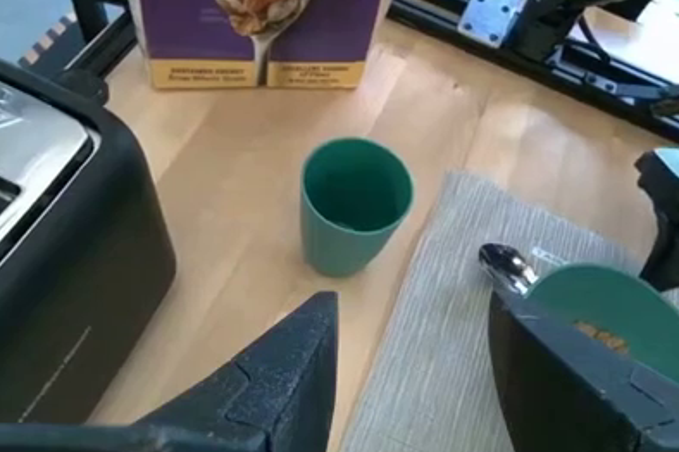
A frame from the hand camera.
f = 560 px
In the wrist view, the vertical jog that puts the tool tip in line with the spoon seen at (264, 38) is 3.3 cm up.
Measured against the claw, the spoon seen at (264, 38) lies left.
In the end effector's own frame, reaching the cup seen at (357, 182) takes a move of 1.3 cm left, 6.8 cm down and 31.6 cm forward.
